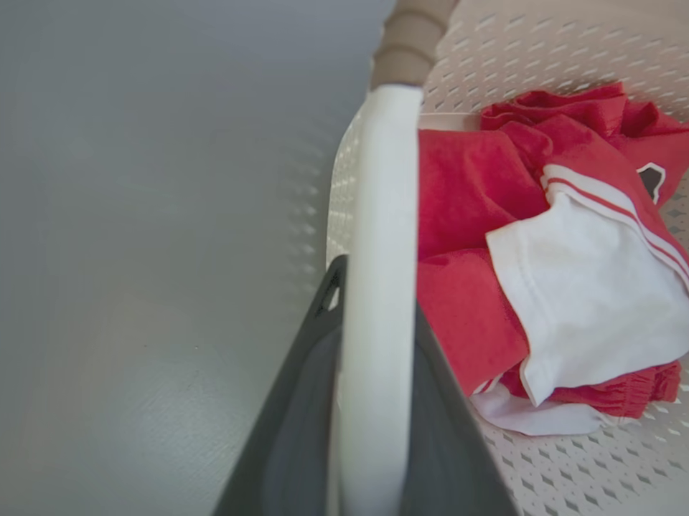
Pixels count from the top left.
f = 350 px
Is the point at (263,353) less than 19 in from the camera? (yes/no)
yes
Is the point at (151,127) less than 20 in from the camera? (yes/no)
yes
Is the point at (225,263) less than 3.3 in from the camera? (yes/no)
no
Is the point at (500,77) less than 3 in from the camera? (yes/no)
no
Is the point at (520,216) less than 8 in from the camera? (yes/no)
yes
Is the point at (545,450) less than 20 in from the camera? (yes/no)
yes
